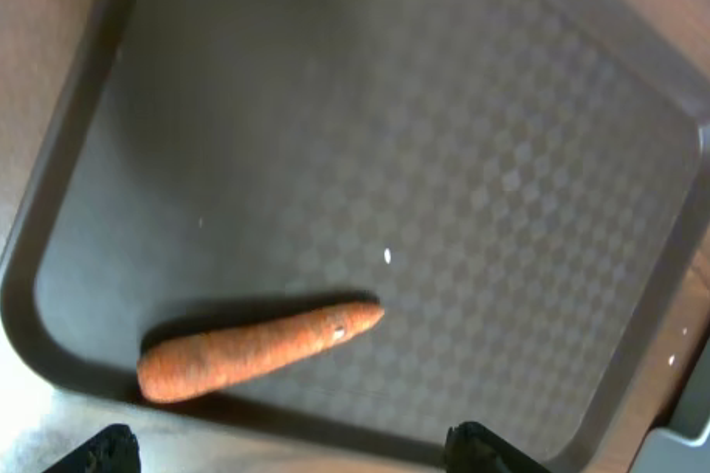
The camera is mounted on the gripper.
Operator: I'm curious how long the small orange carrot is. (Unit: mm) Roughly is fine. Leave out the unit.
Robot: 130
Operator: Is the small orange carrot more than 10 mm in width?
Robot: Yes
Operator: What depth does the camera see the small orange carrot at? (Unit: mm) Roughly is fine. Leave out the unit.
Robot: 229
